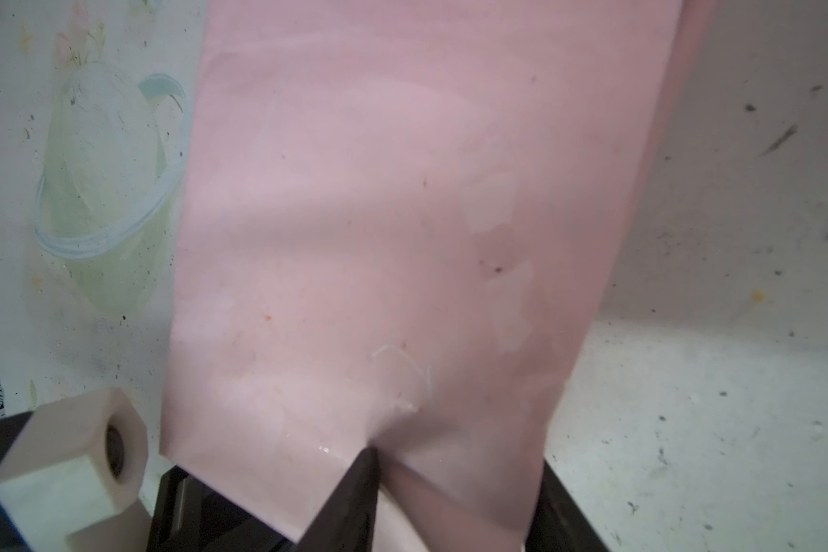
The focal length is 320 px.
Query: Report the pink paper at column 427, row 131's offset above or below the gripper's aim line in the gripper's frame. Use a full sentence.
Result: In end-effector coordinates, the vertical delta from the gripper's pointing axis to the pink paper at column 427, row 131 is 8.3 cm up.
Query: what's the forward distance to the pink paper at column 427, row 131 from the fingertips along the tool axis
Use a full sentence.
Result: Measured along the approach axis, the fingertips are short of the pink paper at column 427, row 131 by 2.0 cm.
